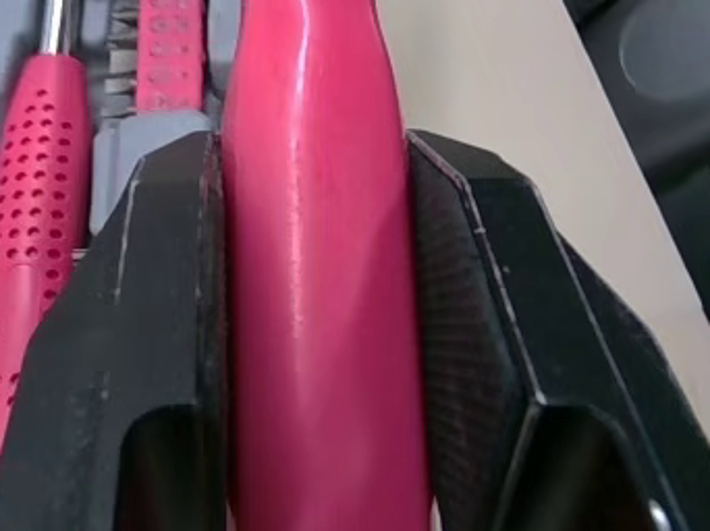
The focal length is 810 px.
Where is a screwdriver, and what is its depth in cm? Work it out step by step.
Pixel: (320, 19)
Opposite edges: (223, 184), (408, 182)
Apparent span = √((408 - 223)² + (184 - 182)²) = 185 px
Physical span ≈ 1.9 cm
Depth = focal length × physical span / apparent span = 810 × 1.9 / 185 = 8.3 cm
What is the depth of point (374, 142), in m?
0.083
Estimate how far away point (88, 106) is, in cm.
20.2
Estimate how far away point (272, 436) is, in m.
0.072
